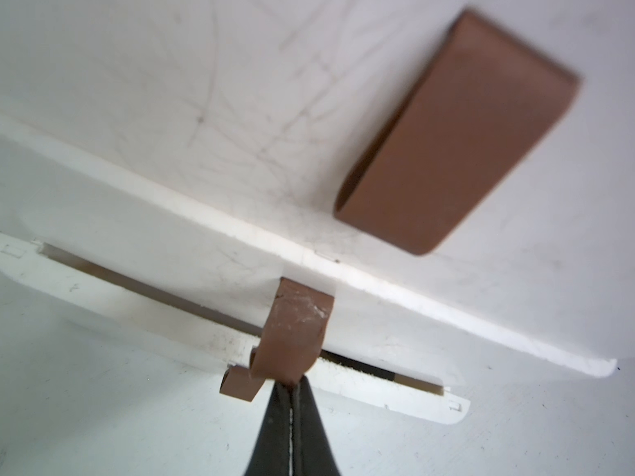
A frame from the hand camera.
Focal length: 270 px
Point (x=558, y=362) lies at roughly 3.9 inches from the camera.
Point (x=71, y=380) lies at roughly 6.2 inches from the camera.
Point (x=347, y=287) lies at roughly 3.2 inches from the camera.
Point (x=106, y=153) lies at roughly 2.2 inches from the camera.
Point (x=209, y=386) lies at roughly 7.4 inches from the camera.
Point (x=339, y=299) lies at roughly 3.5 inches from the camera.
